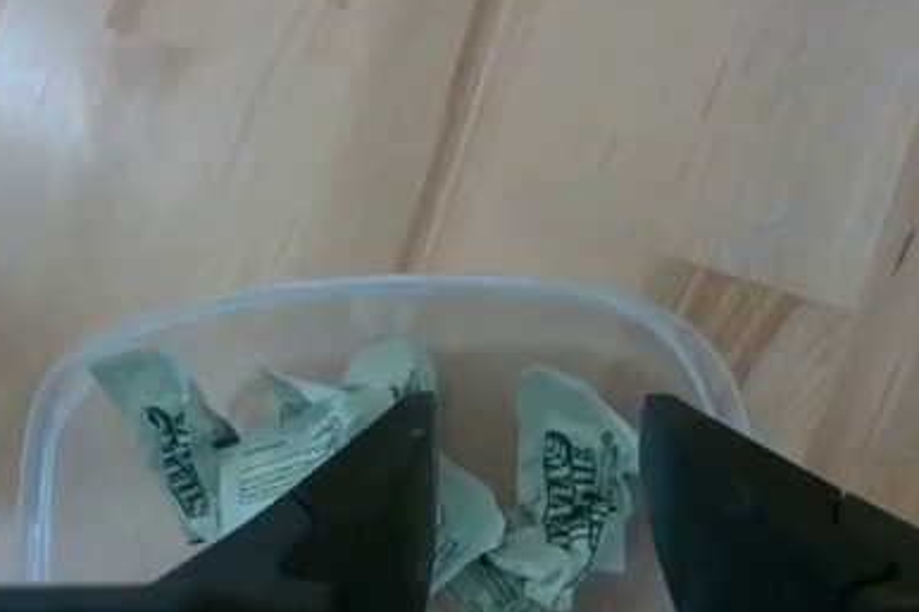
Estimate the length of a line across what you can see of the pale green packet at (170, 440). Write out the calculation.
Physical size ≈ 1.9 cm
Edge pixels: (145, 456), (215, 414)
Apparent size = sqrt((215 - 145)^2 + (456 - 414)^2) = 82 px
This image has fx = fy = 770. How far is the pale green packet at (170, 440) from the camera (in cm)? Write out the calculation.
Distance from the camera = focal length * physical size / apparent size = 770 * 1.9 / 82 = 17.8 cm
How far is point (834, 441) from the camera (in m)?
0.156
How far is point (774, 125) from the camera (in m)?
0.165
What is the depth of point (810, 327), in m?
0.159
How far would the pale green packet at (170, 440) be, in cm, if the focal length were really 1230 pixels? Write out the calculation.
Distance from the camera = focal length * physical size / apparent size = 1230 * 1.9 / 82 = 28.5 cm
